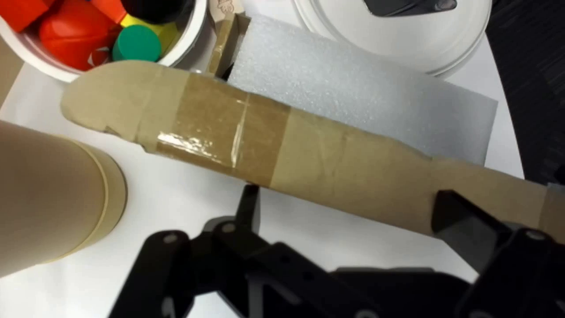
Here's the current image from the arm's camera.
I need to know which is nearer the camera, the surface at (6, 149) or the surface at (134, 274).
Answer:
The surface at (134, 274).
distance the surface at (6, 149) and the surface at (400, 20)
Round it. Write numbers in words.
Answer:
Thirty-five centimetres.
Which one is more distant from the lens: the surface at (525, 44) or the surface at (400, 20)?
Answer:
The surface at (525, 44).
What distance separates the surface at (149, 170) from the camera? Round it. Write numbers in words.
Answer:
Thirty centimetres.
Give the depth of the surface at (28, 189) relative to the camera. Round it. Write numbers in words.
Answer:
Sixteen centimetres.
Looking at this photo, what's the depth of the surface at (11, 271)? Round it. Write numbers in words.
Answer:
Eighteen centimetres.
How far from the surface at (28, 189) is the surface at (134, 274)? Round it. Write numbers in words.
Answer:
Eleven centimetres.
